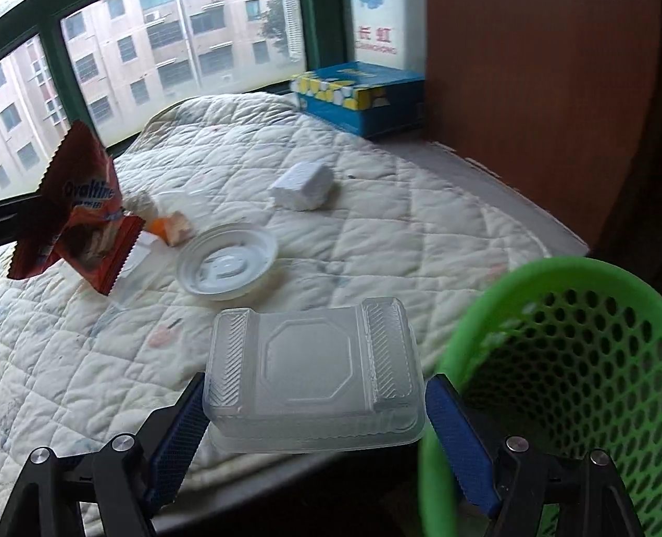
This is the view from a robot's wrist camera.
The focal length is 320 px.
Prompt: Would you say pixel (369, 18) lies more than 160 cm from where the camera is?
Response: No

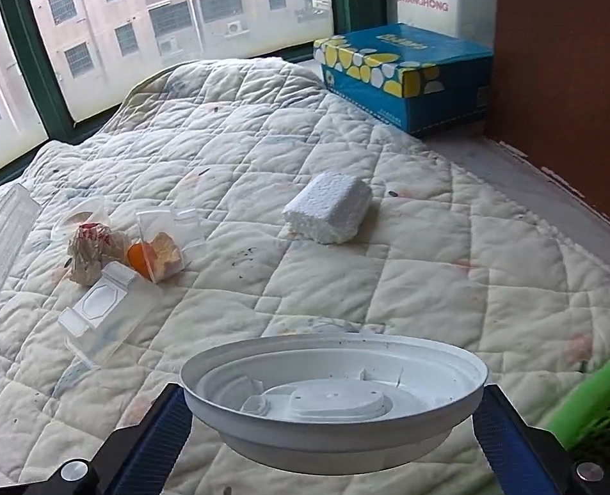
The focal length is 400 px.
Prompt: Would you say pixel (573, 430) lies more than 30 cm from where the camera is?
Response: No

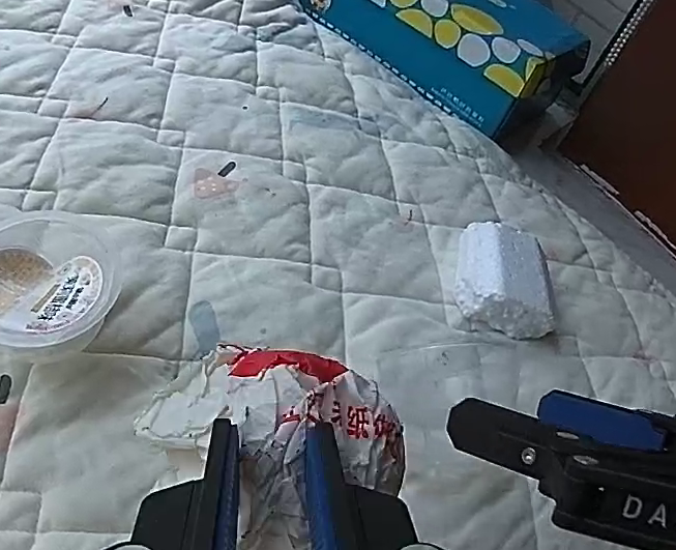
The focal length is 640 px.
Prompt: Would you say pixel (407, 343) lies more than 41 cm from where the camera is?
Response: No

